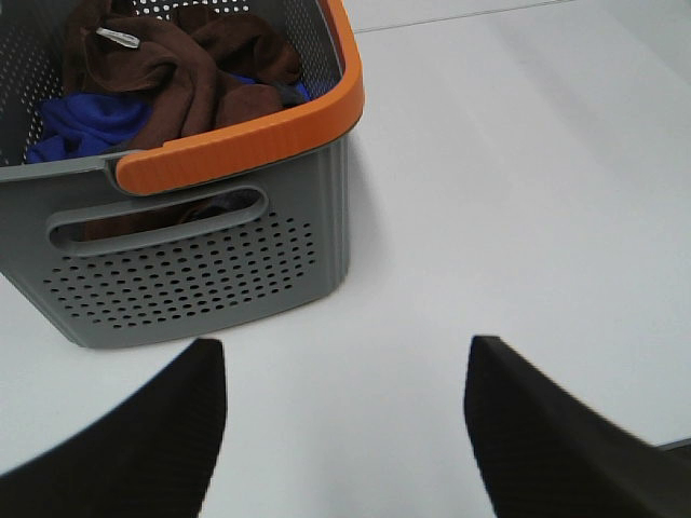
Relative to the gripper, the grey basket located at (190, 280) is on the left.
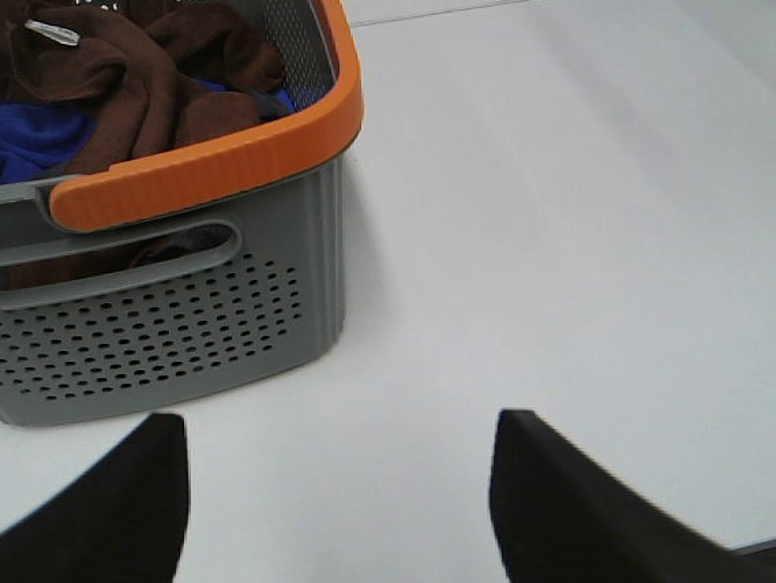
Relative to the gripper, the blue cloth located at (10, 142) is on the left.
